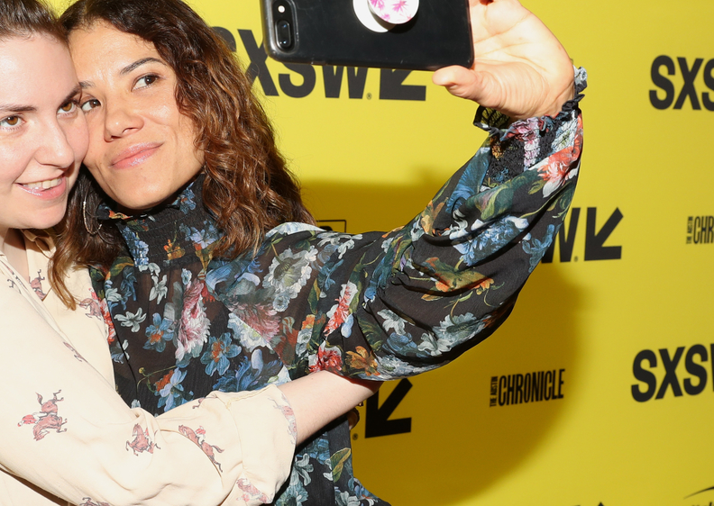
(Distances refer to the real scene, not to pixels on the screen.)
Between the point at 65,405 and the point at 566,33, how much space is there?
5.35 feet

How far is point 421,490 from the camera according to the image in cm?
216

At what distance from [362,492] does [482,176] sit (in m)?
0.49

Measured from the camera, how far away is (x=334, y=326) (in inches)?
44.5

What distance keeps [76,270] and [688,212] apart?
5.46 ft

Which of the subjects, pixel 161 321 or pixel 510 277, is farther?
pixel 161 321

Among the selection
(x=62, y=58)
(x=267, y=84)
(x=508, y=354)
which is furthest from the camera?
(x=508, y=354)

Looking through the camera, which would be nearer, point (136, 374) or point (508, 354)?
point (136, 374)

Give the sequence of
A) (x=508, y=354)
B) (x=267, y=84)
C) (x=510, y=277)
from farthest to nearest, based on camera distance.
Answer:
1. (x=508, y=354)
2. (x=267, y=84)
3. (x=510, y=277)

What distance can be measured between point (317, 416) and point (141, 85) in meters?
0.50

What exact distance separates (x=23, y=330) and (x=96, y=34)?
0.46 meters

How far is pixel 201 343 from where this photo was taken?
1208 millimetres

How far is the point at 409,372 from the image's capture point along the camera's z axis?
1.09m

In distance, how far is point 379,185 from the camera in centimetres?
204

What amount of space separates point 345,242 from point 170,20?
0.40 metres

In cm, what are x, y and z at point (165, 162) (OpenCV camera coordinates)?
(-25, -12, 127)

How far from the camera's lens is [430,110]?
2.10 metres

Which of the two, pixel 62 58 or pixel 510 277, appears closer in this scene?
pixel 510 277

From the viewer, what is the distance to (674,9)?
2446mm

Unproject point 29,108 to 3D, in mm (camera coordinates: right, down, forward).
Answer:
(-374, -166, 1121)

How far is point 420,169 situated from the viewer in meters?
2.10

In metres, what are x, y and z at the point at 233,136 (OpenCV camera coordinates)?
(-0.16, -0.15, 1.30)

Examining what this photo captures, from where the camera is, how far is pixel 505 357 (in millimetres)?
2262
